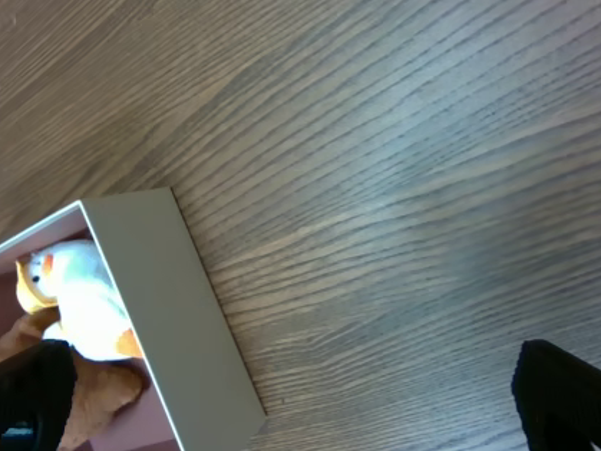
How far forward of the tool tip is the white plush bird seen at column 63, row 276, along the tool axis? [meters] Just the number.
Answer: 0.209
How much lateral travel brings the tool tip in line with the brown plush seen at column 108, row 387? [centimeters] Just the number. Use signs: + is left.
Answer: +14.1
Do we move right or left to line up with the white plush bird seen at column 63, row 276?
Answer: left
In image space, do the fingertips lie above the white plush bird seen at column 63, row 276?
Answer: no
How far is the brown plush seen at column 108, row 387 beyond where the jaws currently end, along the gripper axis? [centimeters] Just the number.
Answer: 19.4
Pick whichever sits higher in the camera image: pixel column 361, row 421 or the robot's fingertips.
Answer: the robot's fingertips
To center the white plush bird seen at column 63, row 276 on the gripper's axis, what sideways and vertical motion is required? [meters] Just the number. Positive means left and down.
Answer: [+0.164, +0.121]
